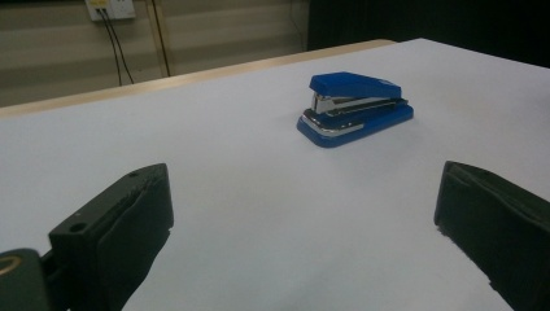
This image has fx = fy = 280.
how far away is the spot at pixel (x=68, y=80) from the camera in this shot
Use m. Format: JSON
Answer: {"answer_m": 1.160}
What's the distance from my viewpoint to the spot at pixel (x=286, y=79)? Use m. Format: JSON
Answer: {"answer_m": 0.416}
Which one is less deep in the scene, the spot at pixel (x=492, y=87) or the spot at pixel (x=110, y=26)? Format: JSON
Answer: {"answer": "spot at pixel (x=492, y=87)"}
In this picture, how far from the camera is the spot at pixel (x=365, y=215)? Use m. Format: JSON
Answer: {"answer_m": 0.206}
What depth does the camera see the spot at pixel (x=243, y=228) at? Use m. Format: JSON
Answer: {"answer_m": 0.195}
